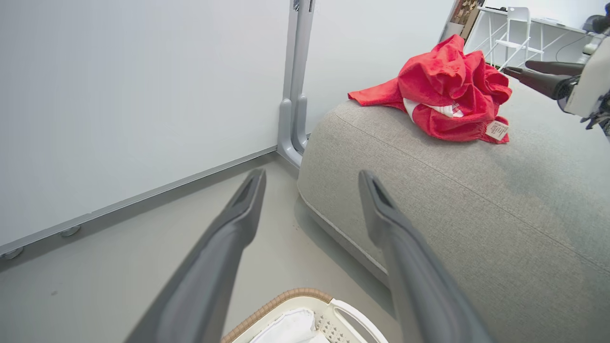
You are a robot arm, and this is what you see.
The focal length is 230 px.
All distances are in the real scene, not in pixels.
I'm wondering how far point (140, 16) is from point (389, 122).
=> About 0.476m apart.
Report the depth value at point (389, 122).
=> 0.415m from the camera.
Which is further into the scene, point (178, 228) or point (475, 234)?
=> The farther one is point (178, 228).
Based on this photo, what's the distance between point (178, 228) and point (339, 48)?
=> Around 0.719m, point to point.
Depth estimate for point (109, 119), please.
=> Looks like 0.432m.
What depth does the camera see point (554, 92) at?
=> Estimated at 0.298m.
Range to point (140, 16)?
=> I'd say 0.381m.
